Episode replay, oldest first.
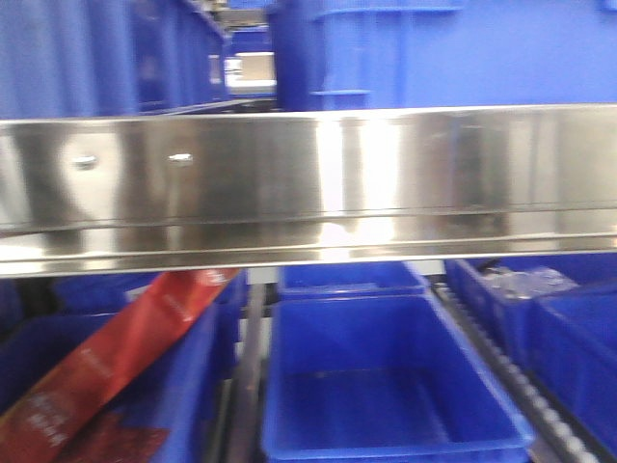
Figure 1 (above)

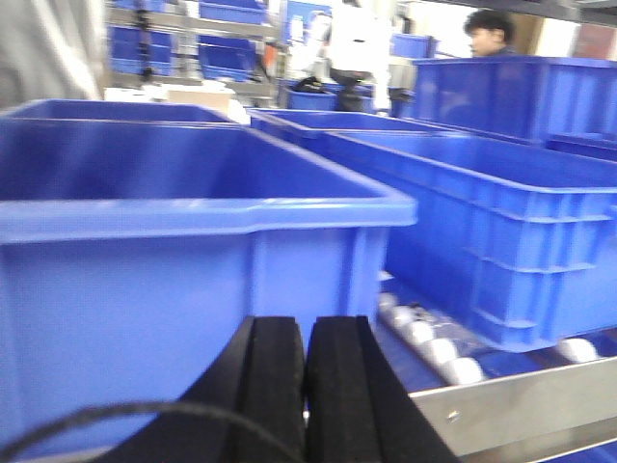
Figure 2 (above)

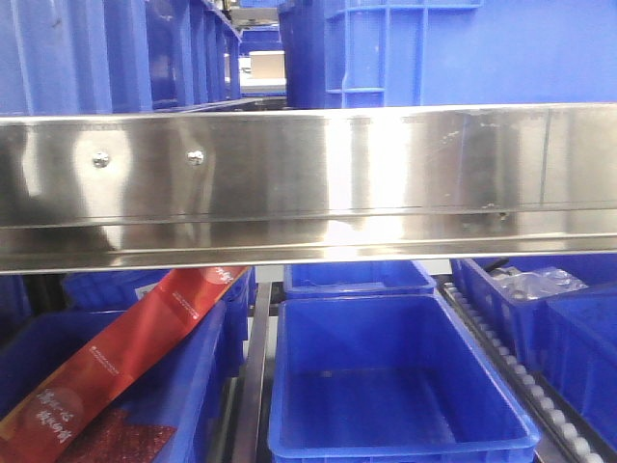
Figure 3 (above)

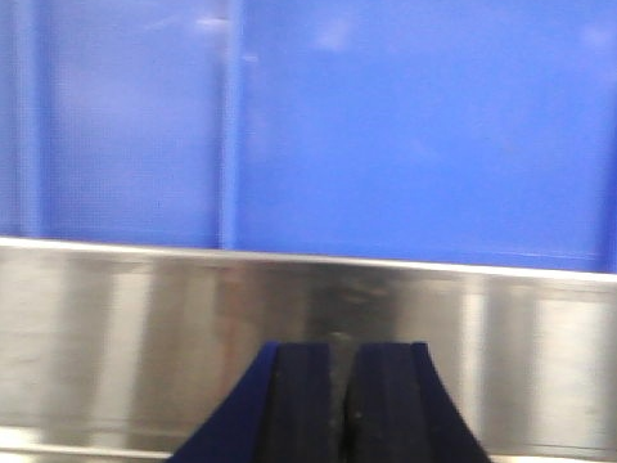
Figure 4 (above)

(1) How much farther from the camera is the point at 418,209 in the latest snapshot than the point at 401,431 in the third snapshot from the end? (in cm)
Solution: 14.5 centimeters
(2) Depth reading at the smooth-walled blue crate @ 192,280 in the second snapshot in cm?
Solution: Approximately 28.3 centimeters
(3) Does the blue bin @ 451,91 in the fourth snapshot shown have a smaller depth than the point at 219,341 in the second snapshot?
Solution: Yep
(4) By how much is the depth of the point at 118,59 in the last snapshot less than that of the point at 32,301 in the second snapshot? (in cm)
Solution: 4.4 centimeters
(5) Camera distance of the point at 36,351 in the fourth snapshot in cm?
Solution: Approximately 22.1 centimeters
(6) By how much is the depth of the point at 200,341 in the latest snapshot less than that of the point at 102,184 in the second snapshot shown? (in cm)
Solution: 42.9 centimeters
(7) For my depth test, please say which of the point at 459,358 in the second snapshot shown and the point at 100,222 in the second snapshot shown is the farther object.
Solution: The point at 459,358 in the second snapshot shown
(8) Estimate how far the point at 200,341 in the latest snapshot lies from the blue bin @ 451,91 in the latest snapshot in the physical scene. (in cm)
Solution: Approximately 11.9 centimeters
